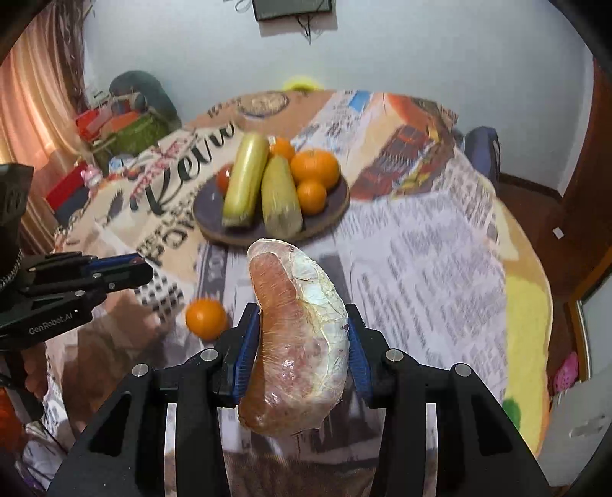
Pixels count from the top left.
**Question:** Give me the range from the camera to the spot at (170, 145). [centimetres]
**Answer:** The spot at (170, 145) sits about 44.8 cm away.

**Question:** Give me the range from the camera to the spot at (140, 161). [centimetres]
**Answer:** The spot at (140, 161) sits about 39.9 cm away.

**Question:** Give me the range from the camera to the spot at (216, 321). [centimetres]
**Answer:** The spot at (216, 321) sits about 16.6 cm away.

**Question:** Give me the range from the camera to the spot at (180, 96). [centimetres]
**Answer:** The spot at (180, 96) sits about 118.9 cm away.

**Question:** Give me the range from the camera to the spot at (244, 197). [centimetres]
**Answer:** The spot at (244, 197) sits about 23.5 cm away.

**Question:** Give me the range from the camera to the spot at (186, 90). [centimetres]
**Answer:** The spot at (186, 90) sits about 115.6 cm away.

